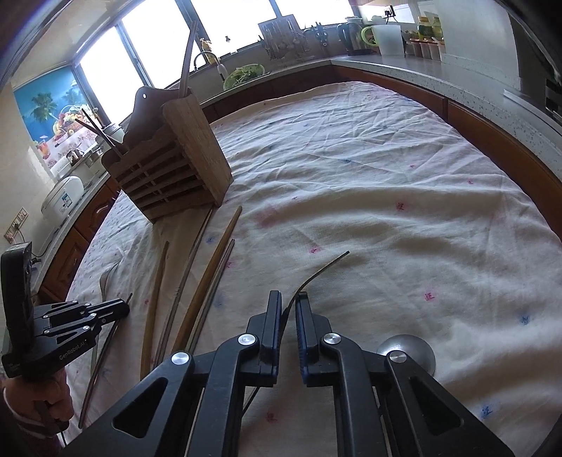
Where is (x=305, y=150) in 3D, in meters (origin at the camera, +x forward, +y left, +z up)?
(0.267, -0.026, 0.119)

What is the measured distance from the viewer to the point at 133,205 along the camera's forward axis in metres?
0.40

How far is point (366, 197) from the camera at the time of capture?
17.4 cm

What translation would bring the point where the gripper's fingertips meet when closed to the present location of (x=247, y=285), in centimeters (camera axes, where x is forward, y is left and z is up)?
(3.3, 3.0, 0.2)

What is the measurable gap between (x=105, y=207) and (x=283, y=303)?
1345 mm

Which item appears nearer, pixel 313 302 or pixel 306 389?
pixel 306 389

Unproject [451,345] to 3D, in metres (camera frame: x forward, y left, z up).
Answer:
(0.084, -0.093, -0.058)

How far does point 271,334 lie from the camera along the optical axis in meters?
0.09

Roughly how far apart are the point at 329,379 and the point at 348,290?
0.07 m

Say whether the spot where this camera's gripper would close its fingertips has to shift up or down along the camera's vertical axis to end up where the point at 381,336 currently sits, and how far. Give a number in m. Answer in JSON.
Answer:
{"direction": "down", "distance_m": 0.018}

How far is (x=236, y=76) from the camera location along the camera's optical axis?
1138 millimetres

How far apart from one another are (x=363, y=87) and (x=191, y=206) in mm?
453

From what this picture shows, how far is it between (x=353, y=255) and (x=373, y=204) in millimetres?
53

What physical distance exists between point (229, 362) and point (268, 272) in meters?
0.10

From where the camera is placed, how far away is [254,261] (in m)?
0.18

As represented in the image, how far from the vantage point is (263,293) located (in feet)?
0.50

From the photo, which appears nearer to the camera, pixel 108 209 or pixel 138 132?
pixel 138 132

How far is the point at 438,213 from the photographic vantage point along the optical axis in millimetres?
140

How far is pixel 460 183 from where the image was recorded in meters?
0.15

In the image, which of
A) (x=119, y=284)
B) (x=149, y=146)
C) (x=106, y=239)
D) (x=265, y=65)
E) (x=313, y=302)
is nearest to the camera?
(x=313, y=302)

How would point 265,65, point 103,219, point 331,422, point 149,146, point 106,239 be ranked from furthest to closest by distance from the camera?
1. point 265,65
2. point 103,219
3. point 106,239
4. point 149,146
5. point 331,422

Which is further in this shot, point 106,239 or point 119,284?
point 106,239

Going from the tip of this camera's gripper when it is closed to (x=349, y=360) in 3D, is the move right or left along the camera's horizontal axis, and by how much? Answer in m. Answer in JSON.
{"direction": "right", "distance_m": 0.022}

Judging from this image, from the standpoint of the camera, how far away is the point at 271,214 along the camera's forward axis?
0.20 m

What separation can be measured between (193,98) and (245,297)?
0.23 m

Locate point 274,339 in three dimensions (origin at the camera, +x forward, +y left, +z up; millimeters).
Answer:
(82, 5, -40)

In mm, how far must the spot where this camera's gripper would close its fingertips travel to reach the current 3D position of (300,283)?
23
